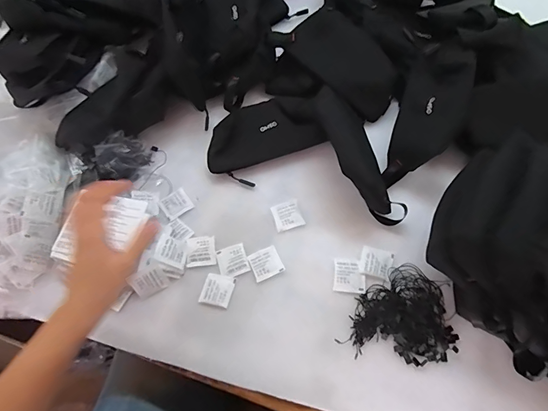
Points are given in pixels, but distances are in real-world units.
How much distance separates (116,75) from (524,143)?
61.2 centimetres

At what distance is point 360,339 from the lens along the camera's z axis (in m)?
0.448

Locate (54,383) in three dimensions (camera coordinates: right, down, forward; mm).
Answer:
(-220, 179, 395)

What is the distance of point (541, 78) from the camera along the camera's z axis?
1.635ft

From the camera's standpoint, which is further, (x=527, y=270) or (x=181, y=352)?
(x=181, y=352)

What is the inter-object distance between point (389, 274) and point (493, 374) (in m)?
0.158

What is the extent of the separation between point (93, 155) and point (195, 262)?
216mm

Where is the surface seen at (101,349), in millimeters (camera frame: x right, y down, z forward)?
(-314, 263, 711)

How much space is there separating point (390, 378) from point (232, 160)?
35.7 centimetres

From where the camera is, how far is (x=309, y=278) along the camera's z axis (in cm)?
48.4

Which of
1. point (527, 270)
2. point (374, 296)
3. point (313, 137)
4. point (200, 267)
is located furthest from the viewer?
point (313, 137)

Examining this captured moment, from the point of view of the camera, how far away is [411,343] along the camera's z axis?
435mm

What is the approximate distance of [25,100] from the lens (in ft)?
1.873

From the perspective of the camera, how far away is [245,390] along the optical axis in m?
0.436

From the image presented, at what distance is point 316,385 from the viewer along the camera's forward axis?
0.436 meters

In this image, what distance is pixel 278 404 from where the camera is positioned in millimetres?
430

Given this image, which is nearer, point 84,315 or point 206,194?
point 84,315

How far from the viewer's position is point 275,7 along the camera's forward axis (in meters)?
0.695

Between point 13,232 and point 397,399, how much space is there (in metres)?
0.525

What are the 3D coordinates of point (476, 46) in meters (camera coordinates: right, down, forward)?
(0.271, -0.212, 0.491)

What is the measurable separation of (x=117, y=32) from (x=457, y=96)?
0.568 meters

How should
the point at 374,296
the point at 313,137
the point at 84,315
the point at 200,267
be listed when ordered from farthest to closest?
the point at 313,137, the point at 200,267, the point at 374,296, the point at 84,315
